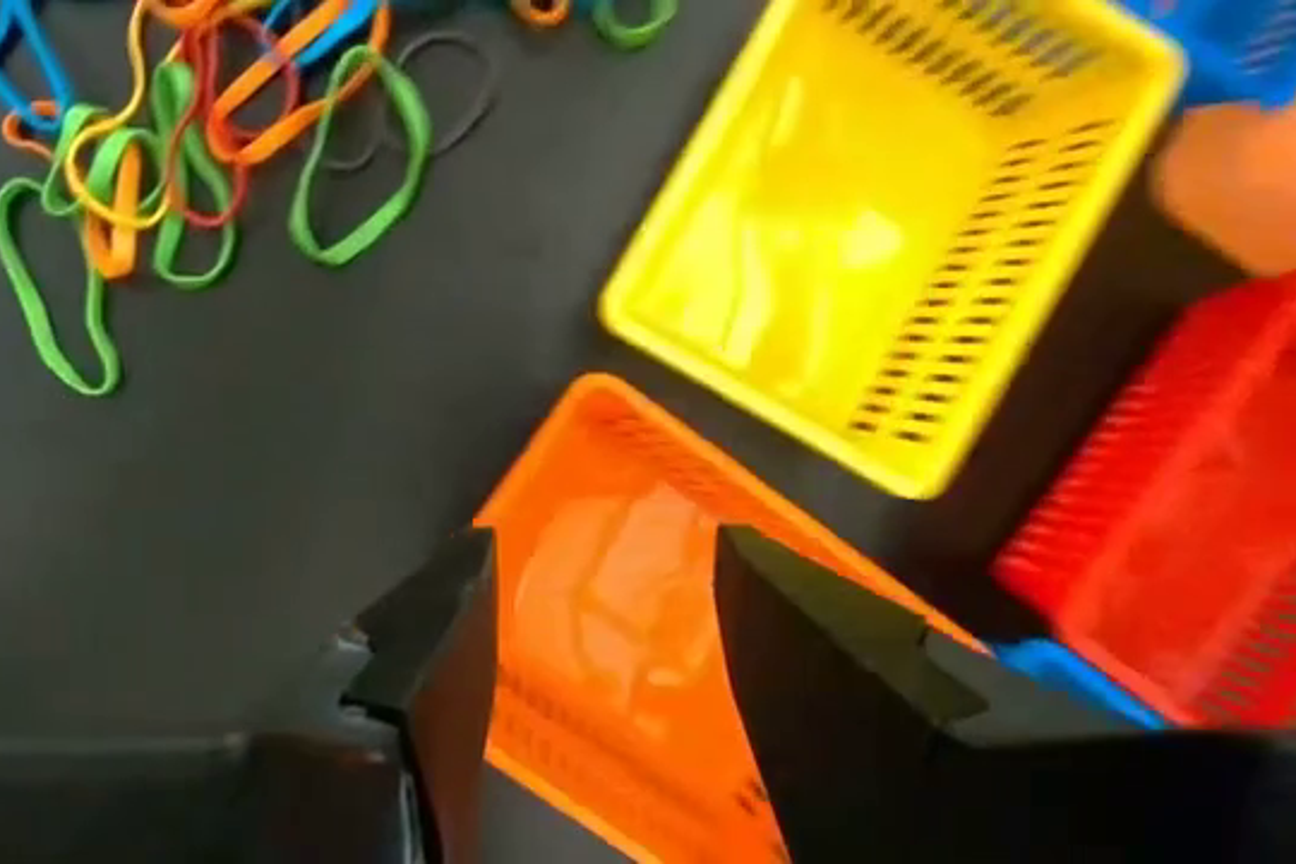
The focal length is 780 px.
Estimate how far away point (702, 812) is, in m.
0.279
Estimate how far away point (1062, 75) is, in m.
0.246
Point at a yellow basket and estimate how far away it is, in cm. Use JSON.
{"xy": [879, 212], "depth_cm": 27.8}
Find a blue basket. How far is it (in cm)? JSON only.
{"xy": [1083, 675], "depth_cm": 23.6}
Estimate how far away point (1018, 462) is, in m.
0.290
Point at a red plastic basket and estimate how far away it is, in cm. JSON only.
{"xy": [1162, 622], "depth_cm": 29.1}
